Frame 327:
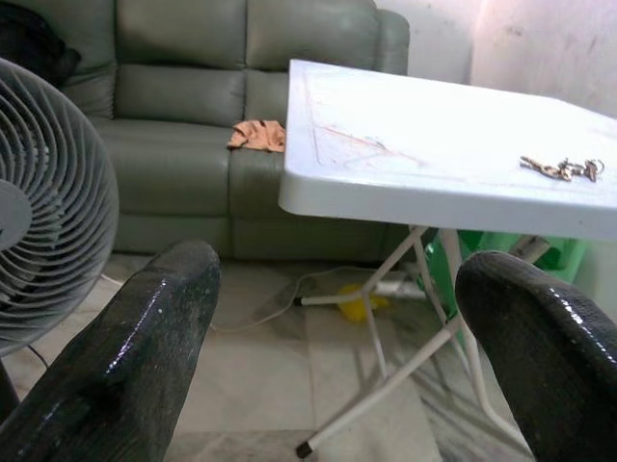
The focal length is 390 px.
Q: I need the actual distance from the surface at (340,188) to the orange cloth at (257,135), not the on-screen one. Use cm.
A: 97.7
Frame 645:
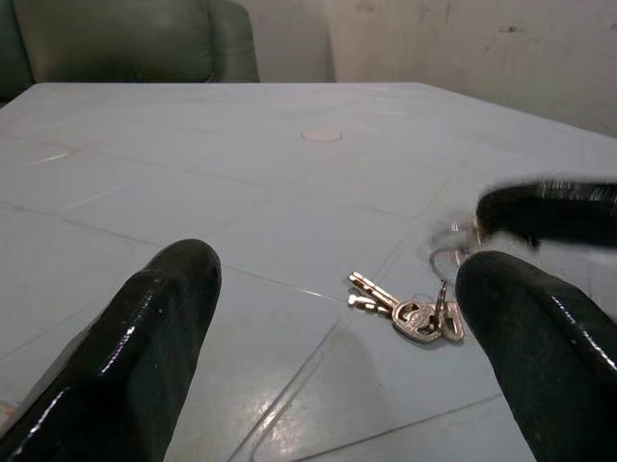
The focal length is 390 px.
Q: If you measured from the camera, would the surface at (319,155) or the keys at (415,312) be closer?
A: keys at (415,312)
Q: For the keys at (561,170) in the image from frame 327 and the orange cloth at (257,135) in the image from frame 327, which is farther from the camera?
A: orange cloth
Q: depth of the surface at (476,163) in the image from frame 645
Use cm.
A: 41.0
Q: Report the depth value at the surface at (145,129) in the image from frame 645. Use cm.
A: 47.8
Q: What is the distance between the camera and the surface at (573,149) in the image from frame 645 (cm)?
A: 45.6
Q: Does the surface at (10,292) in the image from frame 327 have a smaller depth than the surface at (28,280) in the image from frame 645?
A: No.
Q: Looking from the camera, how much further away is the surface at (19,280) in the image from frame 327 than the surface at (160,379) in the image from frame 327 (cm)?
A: 29.8
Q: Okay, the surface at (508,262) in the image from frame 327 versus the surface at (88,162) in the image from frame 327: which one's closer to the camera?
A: surface at (508,262) in the image from frame 327
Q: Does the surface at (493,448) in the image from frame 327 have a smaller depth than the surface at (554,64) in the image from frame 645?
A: No.
